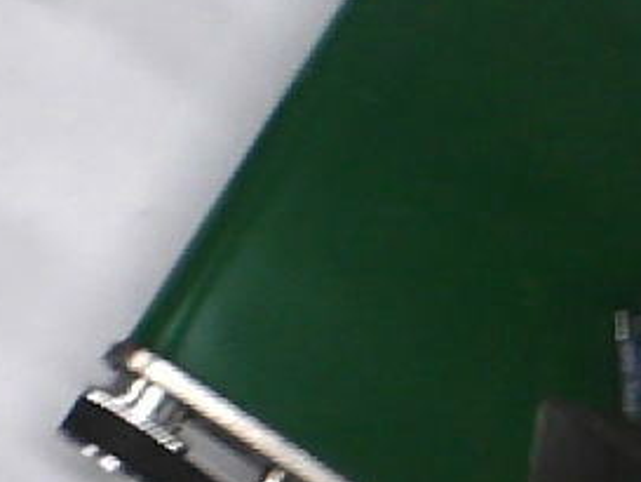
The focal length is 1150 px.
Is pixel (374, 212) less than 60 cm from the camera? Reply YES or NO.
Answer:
YES
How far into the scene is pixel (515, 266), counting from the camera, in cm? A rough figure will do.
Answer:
28 cm from the camera.
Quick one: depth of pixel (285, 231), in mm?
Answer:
It's roughly 262 mm from the lens.
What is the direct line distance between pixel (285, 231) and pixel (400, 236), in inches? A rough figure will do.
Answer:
Roughly 1 in in a straight line.
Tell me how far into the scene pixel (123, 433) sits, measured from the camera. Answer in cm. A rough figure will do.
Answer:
Its depth is about 24 cm.
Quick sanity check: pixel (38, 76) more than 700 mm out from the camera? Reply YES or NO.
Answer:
NO
